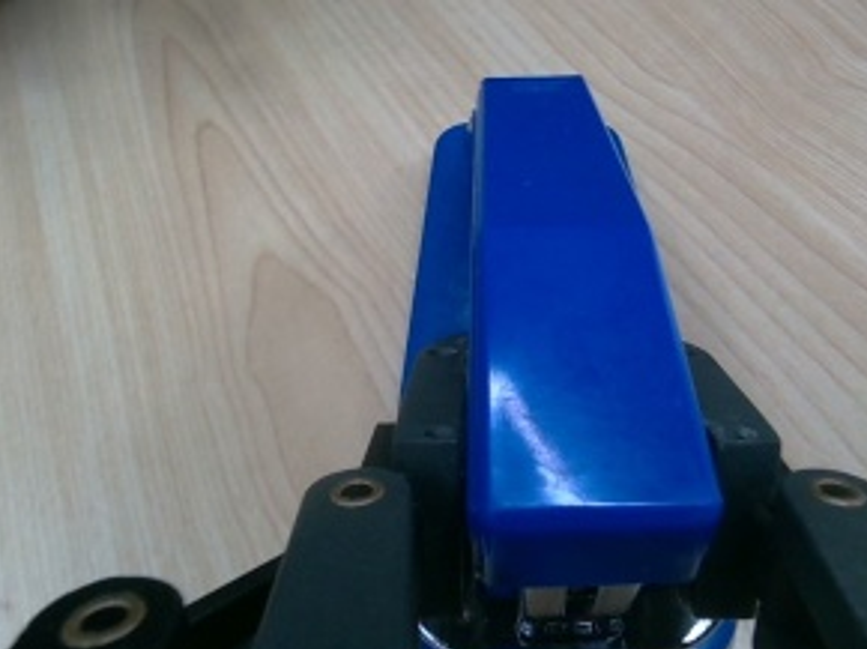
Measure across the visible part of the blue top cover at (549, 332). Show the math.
Actual size ≈ 2.5 cm
Edges: (474, 336), (674, 326)
Apparent size = √((674 - 474)² + (336 - 326)²) = 200 px
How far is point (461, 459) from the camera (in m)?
0.076
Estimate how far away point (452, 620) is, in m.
0.081
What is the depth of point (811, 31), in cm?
21.5
